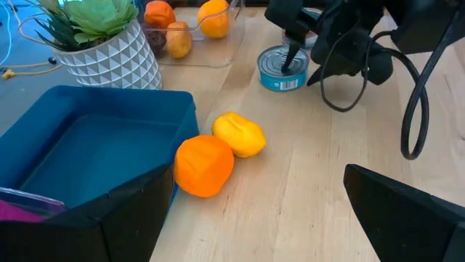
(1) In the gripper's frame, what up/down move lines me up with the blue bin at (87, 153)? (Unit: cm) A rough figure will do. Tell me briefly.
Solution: Move 10cm down.
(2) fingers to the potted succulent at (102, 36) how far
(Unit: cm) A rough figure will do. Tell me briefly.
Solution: The potted succulent at (102, 36) is 36cm away.
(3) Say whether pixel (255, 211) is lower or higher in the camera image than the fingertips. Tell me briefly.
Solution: In the camera image, pixel (255, 211) appears lower than the fingertips.
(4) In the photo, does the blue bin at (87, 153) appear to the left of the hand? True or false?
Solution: True
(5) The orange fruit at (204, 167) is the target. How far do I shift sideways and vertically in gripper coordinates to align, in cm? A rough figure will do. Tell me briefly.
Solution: It's 5cm left and 8cm down in the gripper's frame.
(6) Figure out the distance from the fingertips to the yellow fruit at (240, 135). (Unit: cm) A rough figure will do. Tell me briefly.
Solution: It's 20cm.
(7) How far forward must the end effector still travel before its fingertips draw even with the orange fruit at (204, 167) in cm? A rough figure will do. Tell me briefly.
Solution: About 15cm along the axis.
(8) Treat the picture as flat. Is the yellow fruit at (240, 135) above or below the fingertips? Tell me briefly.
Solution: In the picture, the yellow fruit at (240, 135) is above the fingertips.
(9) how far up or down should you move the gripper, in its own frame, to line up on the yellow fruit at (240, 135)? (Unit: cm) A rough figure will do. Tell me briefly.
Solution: It's 5cm down.
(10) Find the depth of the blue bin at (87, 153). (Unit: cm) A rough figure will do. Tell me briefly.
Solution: Around 36cm.
